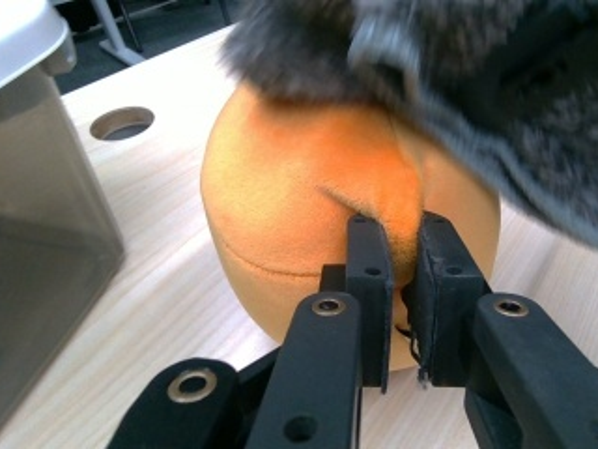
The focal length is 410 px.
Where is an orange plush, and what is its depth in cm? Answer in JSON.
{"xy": [309, 163], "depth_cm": 9.8}
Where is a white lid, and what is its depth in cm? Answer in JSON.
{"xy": [15, 28], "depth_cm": 13.6}
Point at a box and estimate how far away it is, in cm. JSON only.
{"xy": [42, 238], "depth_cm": 17.7}
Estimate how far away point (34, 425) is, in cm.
17.5
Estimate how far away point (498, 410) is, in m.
0.070
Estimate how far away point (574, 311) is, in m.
0.216
